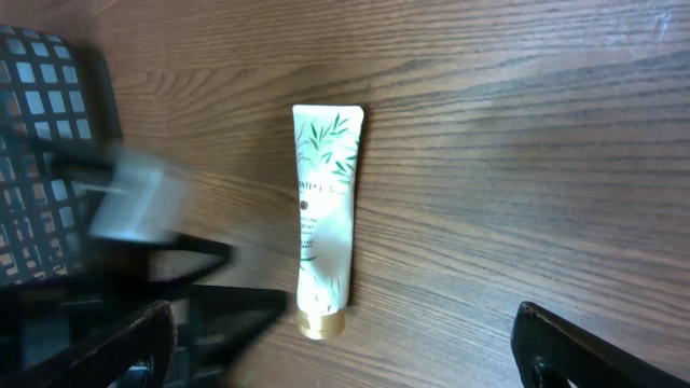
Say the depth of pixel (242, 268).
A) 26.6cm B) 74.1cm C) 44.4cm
C
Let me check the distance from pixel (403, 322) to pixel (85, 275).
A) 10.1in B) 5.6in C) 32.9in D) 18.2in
A
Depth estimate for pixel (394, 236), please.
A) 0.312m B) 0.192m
A
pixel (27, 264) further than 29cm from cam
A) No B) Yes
B
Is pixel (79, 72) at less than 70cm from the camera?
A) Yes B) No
A
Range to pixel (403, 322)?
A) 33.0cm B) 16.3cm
A
